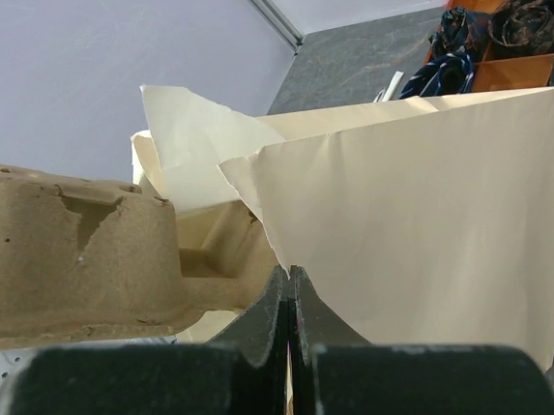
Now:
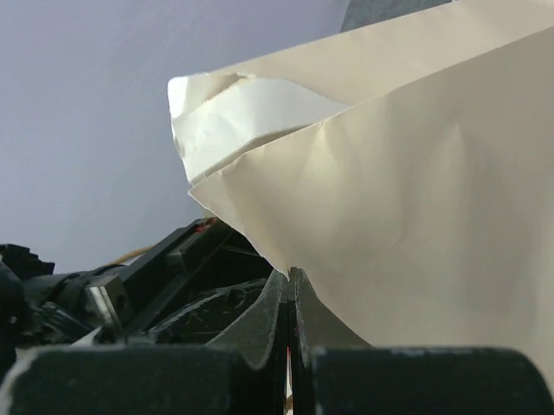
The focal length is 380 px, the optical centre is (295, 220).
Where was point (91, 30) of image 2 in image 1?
[22, 36]
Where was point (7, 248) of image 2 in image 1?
out of view
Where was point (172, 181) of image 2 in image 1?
hidden
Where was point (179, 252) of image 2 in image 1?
moved
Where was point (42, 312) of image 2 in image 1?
moved
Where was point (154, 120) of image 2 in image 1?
[73, 141]
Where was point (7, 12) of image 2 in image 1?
out of view
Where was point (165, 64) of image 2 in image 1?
[99, 89]
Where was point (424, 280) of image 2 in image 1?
hidden
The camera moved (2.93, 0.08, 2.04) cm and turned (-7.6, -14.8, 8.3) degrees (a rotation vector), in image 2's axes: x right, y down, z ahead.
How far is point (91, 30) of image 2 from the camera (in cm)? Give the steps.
Match in image 1: (22, 36)
Lens distortion: small
Without the rotation = (22, 36) rotated by (7.6, 14.8, -8.3) degrees = (114, 34)
Parallax in x = 114 - 91 = 23 px
Pixels from centre = 114 - 295 = -181 px
Depth = (focal length * move right - pixels from centre * move ahead) / parallax = (380 * 2.93 - (-181) * 2.04) / 23 = (1113.4 - (-369.24)) / 23 = 1482.64 / 23 = 64.5 cm
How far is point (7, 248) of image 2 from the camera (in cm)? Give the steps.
Match in image 1: out of view, so can't triangulate
Estimated depth ≈ 23.9 cm
